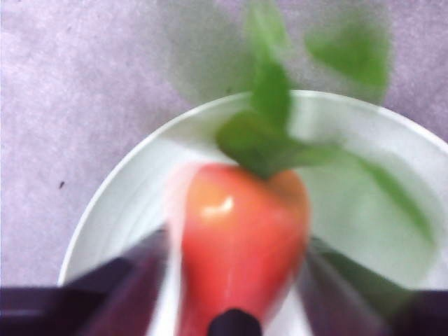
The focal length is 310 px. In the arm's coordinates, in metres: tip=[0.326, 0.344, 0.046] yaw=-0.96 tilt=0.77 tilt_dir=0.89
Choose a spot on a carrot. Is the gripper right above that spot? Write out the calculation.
Carrot: pixel (238, 231)
Going straight down, the gripper lands at: (229, 227)
Gap right in the image: about 0.010 m
Gap up in the image: about -0.006 m
Image right, in the arm's axes = (cos(yaw), sin(yaw)) = (cos(-0.96), sin(-0.96)) = (0.574, -0.819)
Image up, in the arm's axes = (-sin(yaw), cos(yaw)) = (0.819, 0.574)
Move = gap right * image right + gap up * image up = 0.010 * (0.574, -0.819) + (-0.006) * (0.819, 0.574) = (0.001, -0.012) m
Goal = tip + move = (0.326, 0.344) + (0.001, -0.012) = (0.327, 0.332) m
Length of the move = sqrt(0.001^2 + (-0.012)^2) = 0.012 m
Lined up (within 0.02 m)? 0.012 < 0.02, so yes
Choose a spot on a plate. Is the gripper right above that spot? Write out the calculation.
Plate: pixel (118, 202)
Going straight down, the gripper lands at: (229, 227)
Gap right in the image: about -0.076 m
Gap up in the image: about 0.023 m
Image right, in the arm's axes = (cos(yaw), sin(yaw)) = (cos(-0.96), sin(-0.96)) = (0.574, -0.819)
Image up, in the arm's axes = (-sin(yaw), cos(yaw)) = (0.819, 0.574)
Move = gap right * image right + gap up * image up = -0.076 * (0.574, -0.819) + 0.023 * (0.819, 0.574) = (-0.025, 0.075) m
Goal = tip + move = (0.326, 0.344) + (-0.025, 0.075) = (0.301, 0.419) m
Length of the move = sqrt((-0.025)^2 + 0.075^2) = 0.079 m
Lined up (within 0.02 m)? 0.079 >= 0.02, so no
